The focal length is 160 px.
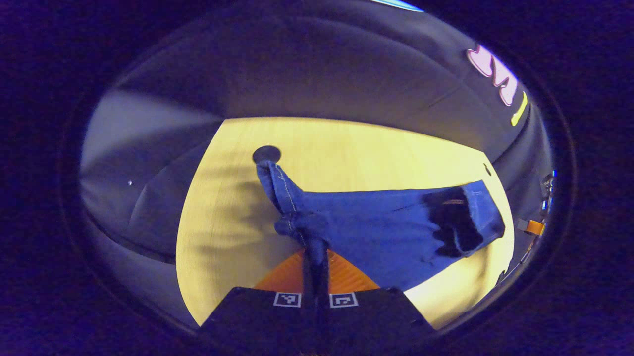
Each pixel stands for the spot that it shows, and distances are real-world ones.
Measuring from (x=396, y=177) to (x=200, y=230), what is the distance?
0.309 m

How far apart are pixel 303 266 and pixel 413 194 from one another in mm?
199

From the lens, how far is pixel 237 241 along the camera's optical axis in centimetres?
16.1

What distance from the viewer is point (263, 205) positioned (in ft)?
0.619

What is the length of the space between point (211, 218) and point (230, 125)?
194 mm

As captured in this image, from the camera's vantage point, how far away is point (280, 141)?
0.798 ft

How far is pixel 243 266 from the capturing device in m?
0.145

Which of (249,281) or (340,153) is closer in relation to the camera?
(249,281)

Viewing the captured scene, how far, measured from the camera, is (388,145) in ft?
0.905

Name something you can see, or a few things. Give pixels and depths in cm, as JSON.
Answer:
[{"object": "light wooden table", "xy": [346, 148], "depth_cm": 25.5}]

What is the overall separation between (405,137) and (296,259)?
338mm

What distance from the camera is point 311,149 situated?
243mm

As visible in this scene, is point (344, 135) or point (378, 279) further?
point (344, 135)

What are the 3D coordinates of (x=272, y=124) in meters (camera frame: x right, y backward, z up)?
(-0.078, -0.260, 0.115)

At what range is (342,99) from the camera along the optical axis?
229 millimetres

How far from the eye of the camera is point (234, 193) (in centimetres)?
19.1

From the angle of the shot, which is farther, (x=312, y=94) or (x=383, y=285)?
(x=312, y=94)

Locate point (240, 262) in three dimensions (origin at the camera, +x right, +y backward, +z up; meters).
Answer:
(-0.089, -0.148, -0.109)
